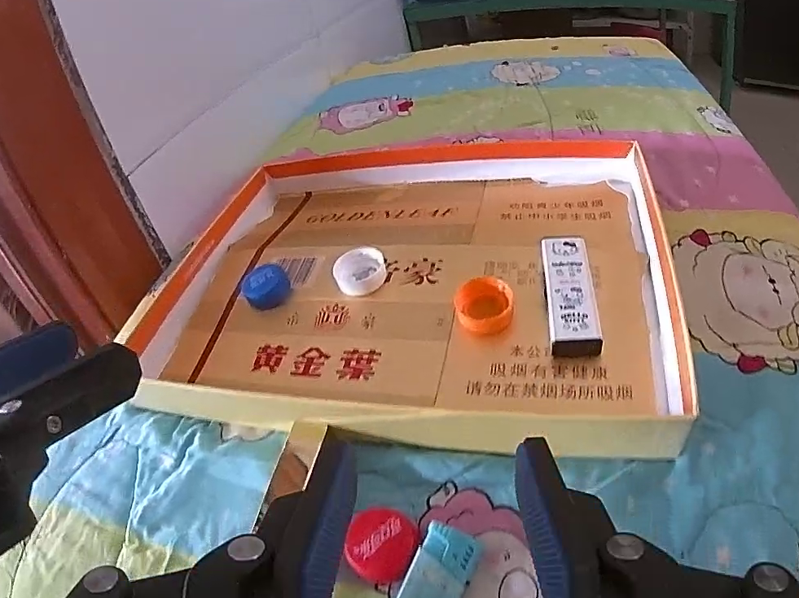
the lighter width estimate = 2.6 centimeters
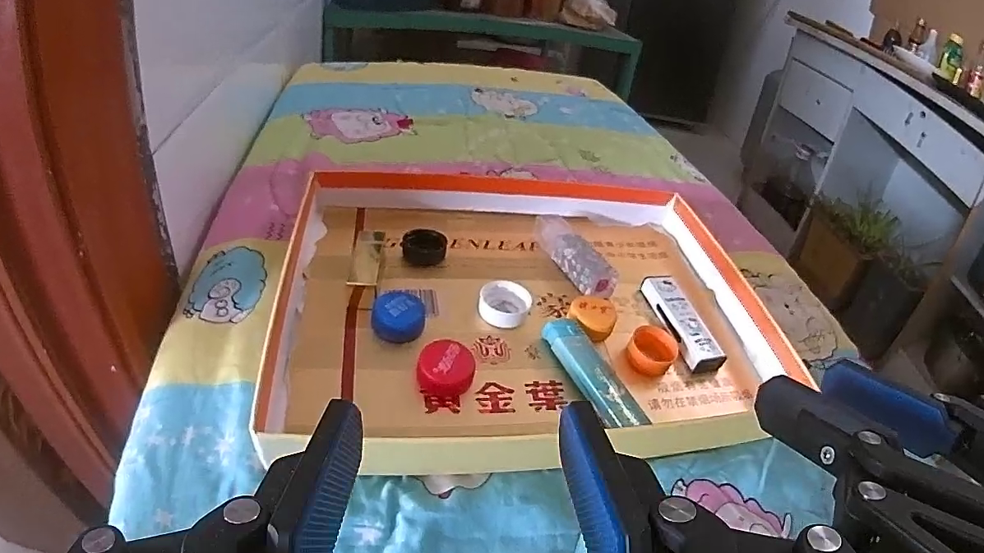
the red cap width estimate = 3.0 centimeters
